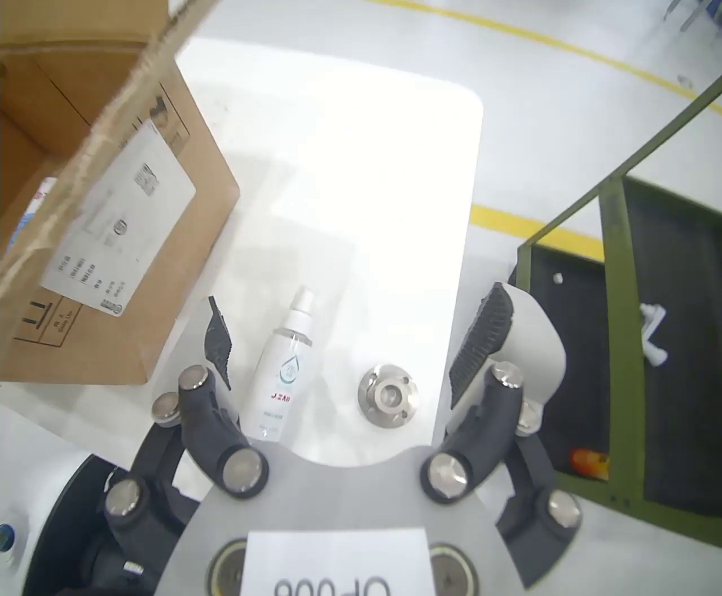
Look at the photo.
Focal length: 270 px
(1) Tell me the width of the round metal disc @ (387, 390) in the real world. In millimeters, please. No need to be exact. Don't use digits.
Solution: Fifty-six millimetres
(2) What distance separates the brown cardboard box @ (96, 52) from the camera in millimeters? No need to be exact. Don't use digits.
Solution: One hundred eighty-eight millimetres
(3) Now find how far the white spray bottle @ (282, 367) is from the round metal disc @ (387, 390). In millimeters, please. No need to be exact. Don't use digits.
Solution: Ninety-five millimetres
